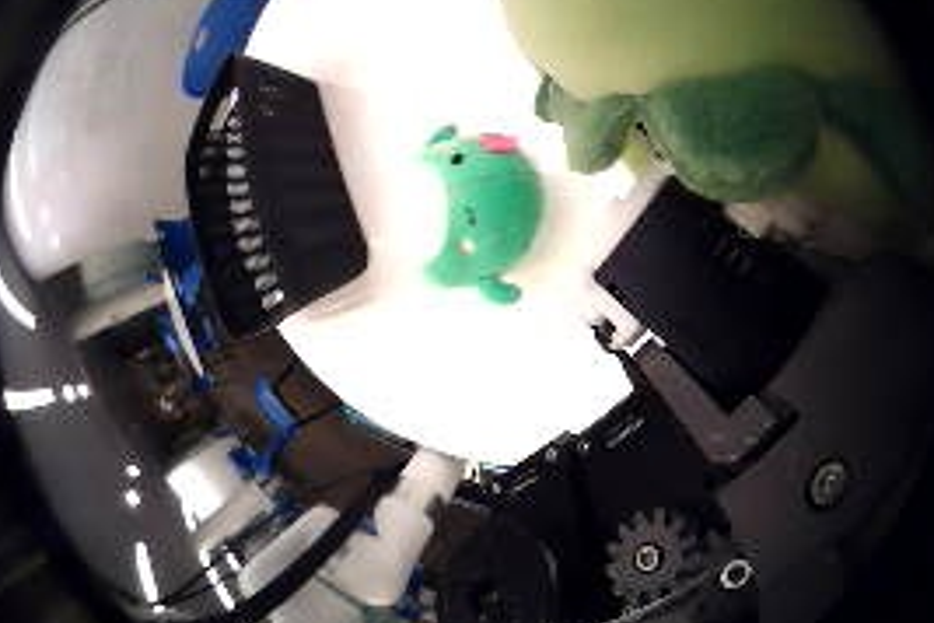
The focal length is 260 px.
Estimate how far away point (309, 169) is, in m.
0.266
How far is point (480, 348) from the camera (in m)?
0.311
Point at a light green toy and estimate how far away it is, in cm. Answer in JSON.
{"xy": [491, 187], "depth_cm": 16.9}
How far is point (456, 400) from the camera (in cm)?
35.0
